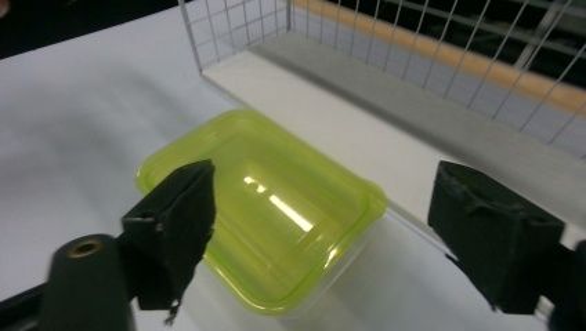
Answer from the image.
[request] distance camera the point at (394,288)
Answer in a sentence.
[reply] The camera sees the point at (394,288) at a depth of 0.207 metres.
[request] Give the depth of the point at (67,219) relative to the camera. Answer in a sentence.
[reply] Along the camera's viewing axis, the point at (67,219) is 0.244 metres out.
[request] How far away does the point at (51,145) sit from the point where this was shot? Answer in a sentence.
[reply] Seen from the camera, the point at (51,145) lies at a depth of 0.301 metres.
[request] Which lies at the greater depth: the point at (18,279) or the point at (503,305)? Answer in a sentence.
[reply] Between the point at (18,279) and the point at (503,305), the more distant from the lens is the point at (18,279).
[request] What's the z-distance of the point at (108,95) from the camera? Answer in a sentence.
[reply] The image puts the point at (108,95) at a depth of 0.357 metres.
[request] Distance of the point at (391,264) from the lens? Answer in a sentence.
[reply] Relative to the camera, the point at (391,264) sits at a depth of 0.219 metres.
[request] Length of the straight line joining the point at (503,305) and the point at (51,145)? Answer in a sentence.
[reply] From the point at (503,305) to the point at (51,145) it is 0.377 metres.
